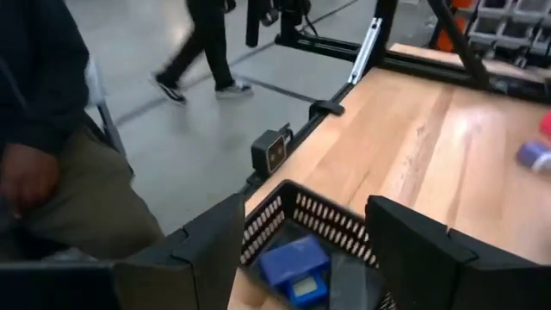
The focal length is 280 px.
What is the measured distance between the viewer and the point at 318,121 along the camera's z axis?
1.628ft

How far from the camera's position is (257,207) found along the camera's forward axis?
0.289 m

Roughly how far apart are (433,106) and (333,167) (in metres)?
0.269

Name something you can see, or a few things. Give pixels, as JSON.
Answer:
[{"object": "seated person", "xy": [52, 155]}]

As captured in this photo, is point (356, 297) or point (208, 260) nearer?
point (208, 260)

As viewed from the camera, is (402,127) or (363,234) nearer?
(363,234)

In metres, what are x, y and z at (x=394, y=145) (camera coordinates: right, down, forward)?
(0.188, -0.017, 0.443)

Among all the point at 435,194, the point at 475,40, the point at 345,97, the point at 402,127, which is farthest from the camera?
the point at 475,40

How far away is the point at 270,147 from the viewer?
1.209 ft

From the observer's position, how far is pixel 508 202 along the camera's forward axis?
0.356 m

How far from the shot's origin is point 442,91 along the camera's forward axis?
1.865 feet

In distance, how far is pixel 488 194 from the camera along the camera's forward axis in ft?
1.200

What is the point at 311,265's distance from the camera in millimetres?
262

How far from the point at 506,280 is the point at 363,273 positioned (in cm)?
24.7

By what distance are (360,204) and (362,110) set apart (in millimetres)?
227

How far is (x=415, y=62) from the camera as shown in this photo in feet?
2.092

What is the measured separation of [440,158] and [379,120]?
0.401ft

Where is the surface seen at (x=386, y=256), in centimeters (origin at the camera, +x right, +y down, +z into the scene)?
(3.5, 3.2, 8.8)
